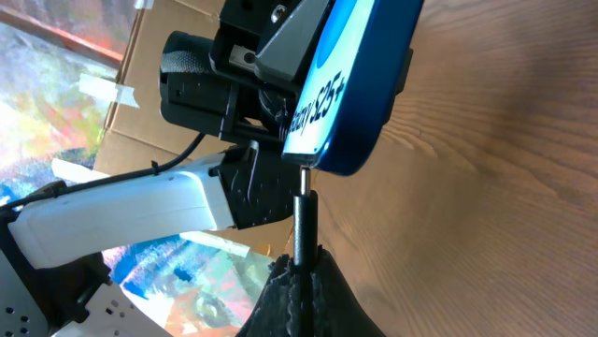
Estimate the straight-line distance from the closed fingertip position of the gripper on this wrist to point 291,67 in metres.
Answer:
0.082

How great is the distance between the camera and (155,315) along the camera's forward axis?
36.91 inches

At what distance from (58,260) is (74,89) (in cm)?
69.6

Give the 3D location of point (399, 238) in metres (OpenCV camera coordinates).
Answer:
(0.134, 0.092, 0.392)

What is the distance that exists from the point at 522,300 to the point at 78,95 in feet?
3.127

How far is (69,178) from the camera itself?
2.617 feet

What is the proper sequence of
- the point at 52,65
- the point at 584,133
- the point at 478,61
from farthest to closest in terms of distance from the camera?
the point at 52,65, the point at 478,61, the point at 584,133

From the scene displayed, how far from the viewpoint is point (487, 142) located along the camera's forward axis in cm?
30.7

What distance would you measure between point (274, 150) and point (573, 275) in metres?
0.218

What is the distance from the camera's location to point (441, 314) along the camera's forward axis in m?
0.284

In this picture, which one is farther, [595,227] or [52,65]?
[52,65]

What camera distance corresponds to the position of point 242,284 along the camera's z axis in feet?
3.119

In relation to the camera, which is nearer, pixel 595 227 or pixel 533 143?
pixel 595 227

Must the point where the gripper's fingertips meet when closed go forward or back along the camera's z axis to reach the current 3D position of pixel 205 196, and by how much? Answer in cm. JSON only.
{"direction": "forward", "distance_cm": 13.9}

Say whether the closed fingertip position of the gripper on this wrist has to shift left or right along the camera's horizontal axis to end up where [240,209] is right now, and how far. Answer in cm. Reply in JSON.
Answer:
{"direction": "left", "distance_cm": 4.3}

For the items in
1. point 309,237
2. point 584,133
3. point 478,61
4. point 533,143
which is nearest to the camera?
point 309,237

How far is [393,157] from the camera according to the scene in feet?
1.584

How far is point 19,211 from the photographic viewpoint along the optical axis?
9.46 inches

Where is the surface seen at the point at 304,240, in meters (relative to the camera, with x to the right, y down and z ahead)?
(0.002, 0.021, 0.086)

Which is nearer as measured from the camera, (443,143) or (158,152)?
(443,143)

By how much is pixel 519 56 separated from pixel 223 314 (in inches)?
39.11

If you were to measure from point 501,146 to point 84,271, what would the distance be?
425 mm

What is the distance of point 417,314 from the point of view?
313mm

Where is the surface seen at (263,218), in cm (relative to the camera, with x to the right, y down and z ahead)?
(-2.6, 4.1, 24.1)

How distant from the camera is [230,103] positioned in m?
0.224

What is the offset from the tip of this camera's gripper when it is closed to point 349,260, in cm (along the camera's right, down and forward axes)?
(8.9, 11.9, 40.4)

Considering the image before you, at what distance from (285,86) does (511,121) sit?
25.9 cm
